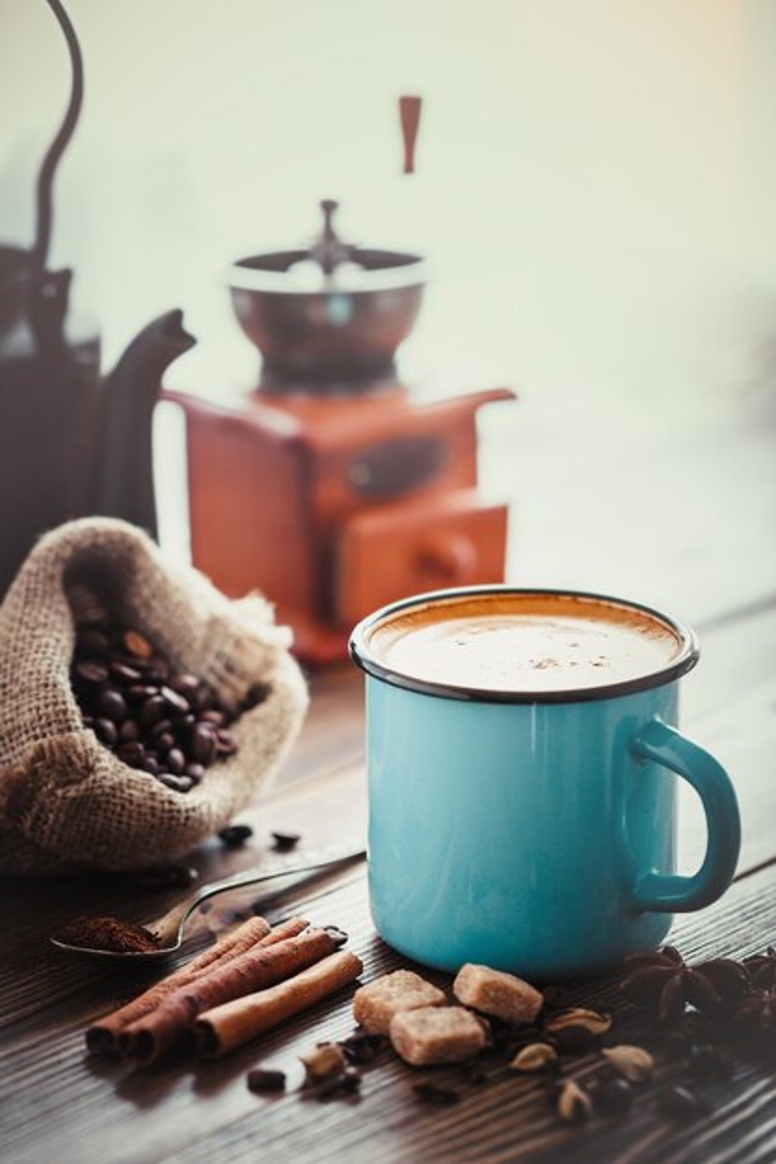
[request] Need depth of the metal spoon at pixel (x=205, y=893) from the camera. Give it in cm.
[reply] 63.9 cm
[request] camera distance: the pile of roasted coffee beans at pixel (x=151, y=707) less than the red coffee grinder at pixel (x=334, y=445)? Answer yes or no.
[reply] yes
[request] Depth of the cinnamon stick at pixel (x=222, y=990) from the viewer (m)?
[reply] 0.586 m
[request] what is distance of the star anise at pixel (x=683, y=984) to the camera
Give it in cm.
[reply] 58.4 cm
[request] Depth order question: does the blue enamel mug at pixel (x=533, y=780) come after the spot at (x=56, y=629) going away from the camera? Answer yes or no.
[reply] no
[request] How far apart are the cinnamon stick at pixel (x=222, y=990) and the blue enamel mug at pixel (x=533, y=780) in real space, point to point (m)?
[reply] 0.089 m
